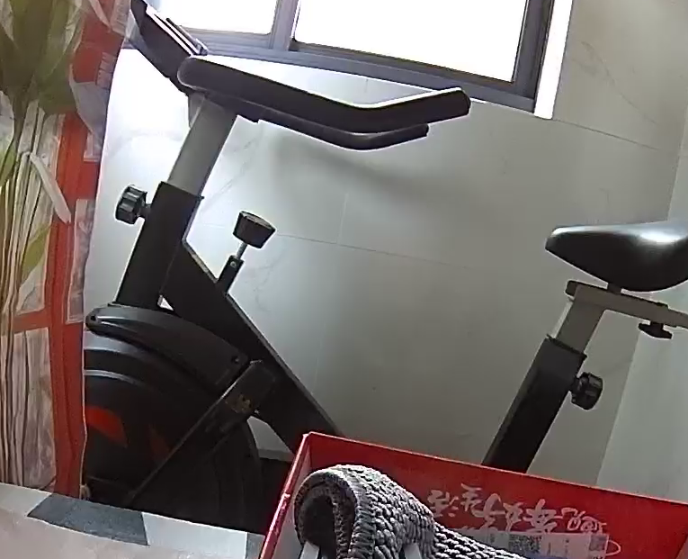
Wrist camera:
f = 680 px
The depth at the surface at column 71, row 165 is 27.5 inches.
distance from the surface at column 344, row 402 to the surface at column 71, row 165 is roughly 27.8 inches
Of the surface at column 344, row 402 and the surface at column 180, row 422, the one in front from the camera's view is the surface at column 180, row 422.
From the viewpoint of this photo, the surface at column 429, row 482 is 17.5 inches away.
The surface at column 528, row 55 appears at a camera distance of 50.1 inches.
